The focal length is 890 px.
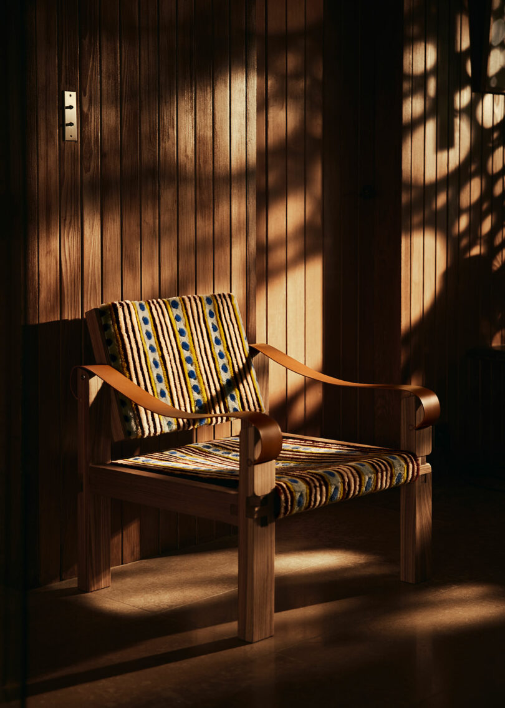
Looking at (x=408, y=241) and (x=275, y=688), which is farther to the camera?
(x=408, y=241)

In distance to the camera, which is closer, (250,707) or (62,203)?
(250,707)

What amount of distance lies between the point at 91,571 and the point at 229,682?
2.46 ft

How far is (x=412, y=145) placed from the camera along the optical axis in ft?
12.7

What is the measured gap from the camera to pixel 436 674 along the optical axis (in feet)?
6.75

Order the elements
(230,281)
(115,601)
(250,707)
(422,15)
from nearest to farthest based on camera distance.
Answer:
1. (250,707)
2. (115,601)
3. (230,281)
4. (422,15)

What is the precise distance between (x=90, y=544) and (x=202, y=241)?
1.08 metres

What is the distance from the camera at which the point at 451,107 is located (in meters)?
4.11

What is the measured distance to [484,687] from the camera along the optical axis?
1.99 m

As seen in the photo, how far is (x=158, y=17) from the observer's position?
9.35 ft

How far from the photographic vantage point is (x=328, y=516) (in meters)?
3.48

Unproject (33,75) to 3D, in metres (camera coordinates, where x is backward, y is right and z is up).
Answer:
(-2.55, -0.63, 0.80)

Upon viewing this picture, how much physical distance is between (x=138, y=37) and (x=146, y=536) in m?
1.61

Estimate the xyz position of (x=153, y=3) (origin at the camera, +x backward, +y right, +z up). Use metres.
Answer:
(-2.83, -0.32, 1.11)

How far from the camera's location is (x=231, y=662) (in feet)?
6.97

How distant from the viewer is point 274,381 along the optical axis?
371 centimetres

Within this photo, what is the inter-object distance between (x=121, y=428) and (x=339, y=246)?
170 centimetres

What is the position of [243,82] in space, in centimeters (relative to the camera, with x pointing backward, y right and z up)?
(-314, -3, 95)

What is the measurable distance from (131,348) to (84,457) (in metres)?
0.35

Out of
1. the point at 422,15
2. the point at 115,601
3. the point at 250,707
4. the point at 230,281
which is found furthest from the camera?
the point at 422,15

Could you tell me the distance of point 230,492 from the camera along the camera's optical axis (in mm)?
2281

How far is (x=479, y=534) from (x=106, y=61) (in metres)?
2.05

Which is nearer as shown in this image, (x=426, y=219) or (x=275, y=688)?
(x=275, y=688)
